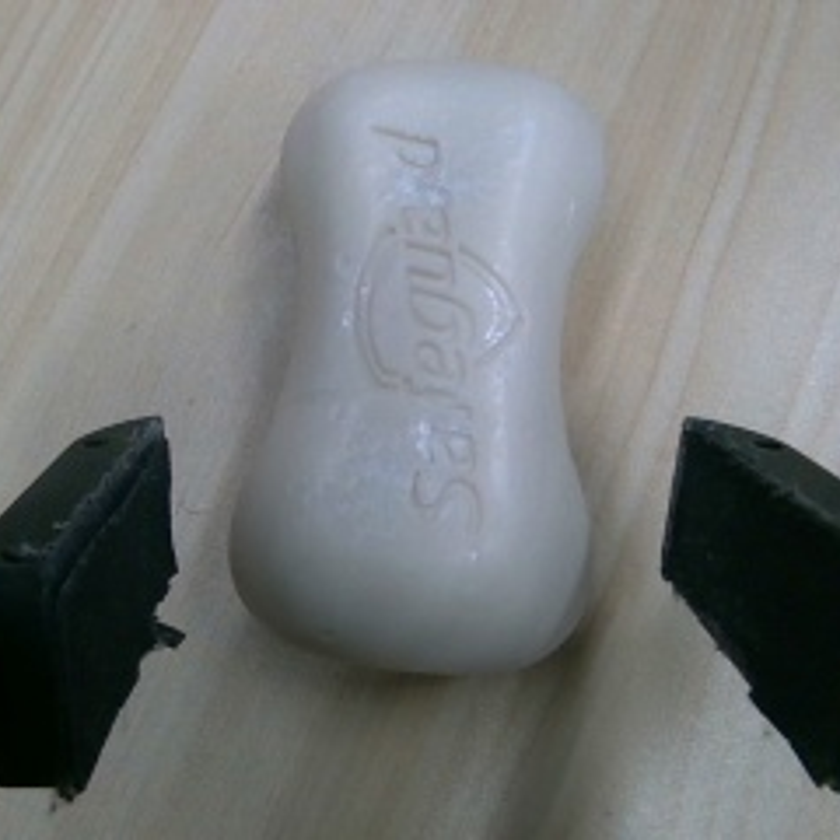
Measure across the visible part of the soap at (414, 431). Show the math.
Real span ≈ 8.8 cm
Opposite edges: (408, 669), (424, 64)
Apparent span = sqrt((424 - 408)^2 + (669 - 64)^2) = 605 px
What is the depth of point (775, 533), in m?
0.078
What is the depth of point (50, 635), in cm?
6.6
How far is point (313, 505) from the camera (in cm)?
10.0
